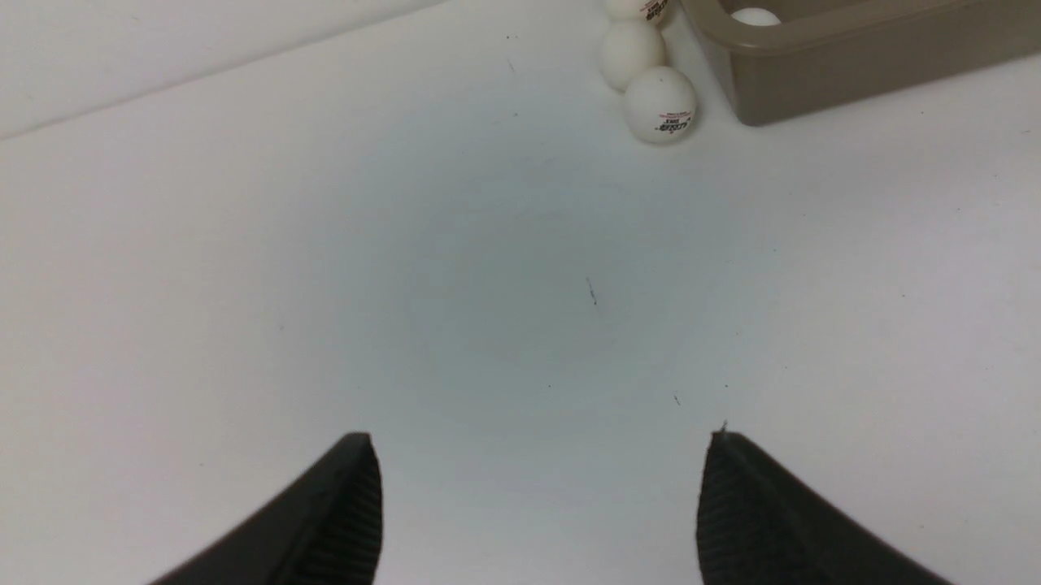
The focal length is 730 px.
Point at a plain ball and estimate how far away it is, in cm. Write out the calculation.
Pixel: (634, 43)
Edge pixels: (600, 69), (657, 30)
Apparent size = sqrt((657 - 600)**2 + (69 - 30)**2) = 69 px
True size ~ 3.8 cm
Depth = focal length * true size / apparent size = 730 * 3.8 / 69 = 40.2 cm
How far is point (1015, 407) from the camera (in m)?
0.318
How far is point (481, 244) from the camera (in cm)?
40.1
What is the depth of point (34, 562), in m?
0.341
